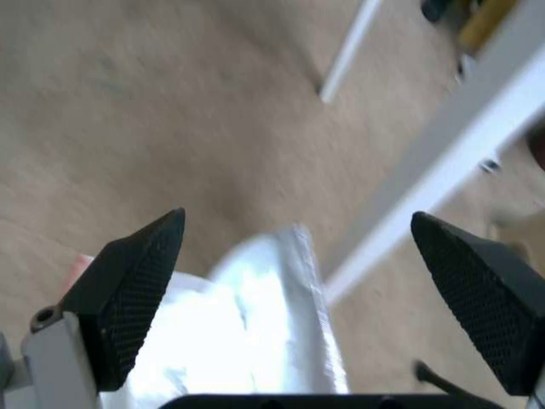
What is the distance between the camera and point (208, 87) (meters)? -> 0.657 m
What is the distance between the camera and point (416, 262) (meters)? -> 0.646 m
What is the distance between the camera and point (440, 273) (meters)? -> 0.101 m
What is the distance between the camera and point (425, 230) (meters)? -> 0.111 m
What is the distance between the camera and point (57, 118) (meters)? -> 0.507 m
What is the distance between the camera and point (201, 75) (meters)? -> 0.667 m
